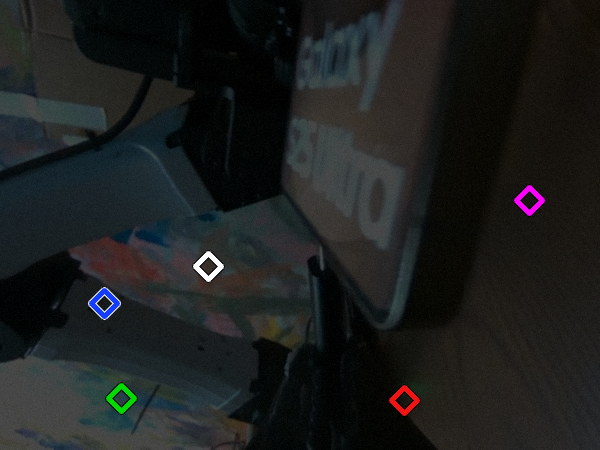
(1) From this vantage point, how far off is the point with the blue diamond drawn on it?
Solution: 36.1 centimetres
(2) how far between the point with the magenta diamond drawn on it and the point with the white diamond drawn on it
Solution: 94.9 centimetres
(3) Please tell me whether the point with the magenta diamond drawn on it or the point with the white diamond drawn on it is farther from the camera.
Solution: the point with the white diamond drawn on it
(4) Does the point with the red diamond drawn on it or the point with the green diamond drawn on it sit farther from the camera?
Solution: the point with the green diamond drawn on it
